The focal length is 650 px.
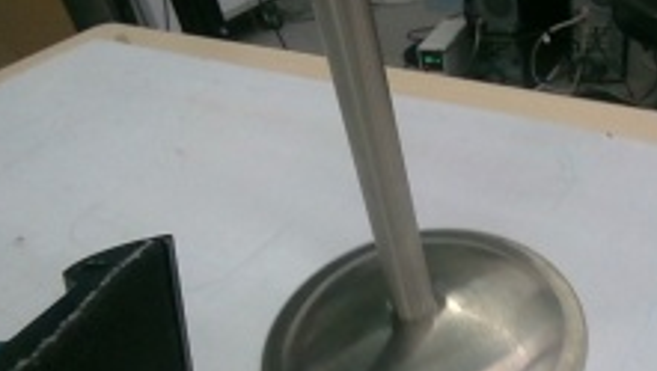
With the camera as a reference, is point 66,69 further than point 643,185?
Yes

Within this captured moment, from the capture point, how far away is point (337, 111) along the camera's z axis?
49.8 centimetres

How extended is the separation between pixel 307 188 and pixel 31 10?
1859 mm

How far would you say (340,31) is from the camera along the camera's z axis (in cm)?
20.9

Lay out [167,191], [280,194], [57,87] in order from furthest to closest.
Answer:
[57,87] > [167,191] > [280,194]

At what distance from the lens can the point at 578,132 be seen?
0.400 meters

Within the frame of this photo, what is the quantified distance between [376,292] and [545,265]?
8.4 centimetres

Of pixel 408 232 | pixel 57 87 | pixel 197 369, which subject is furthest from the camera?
pixel 57 87

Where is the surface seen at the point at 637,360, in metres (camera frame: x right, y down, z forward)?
(0.128, 0.073, 0.249)

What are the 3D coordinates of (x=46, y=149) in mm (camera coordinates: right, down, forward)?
(-223, -27, 557)

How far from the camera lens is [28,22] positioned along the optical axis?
201.4 cm

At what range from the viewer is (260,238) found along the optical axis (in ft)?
1.262

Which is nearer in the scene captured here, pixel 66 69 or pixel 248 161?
pixel 248 161

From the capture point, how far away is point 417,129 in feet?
1.477

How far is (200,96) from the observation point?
0.578 meters

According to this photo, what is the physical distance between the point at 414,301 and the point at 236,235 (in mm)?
150

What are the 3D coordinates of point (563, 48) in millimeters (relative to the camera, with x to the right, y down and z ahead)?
(657, -384, 1762)

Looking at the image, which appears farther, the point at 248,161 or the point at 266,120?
the point at 266,120

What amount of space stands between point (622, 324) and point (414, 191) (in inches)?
6.10

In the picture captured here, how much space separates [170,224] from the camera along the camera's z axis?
42.1 cm

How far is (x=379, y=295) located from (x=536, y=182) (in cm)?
12.4

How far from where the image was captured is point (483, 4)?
5.683ft

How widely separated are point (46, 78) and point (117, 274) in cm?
67.3
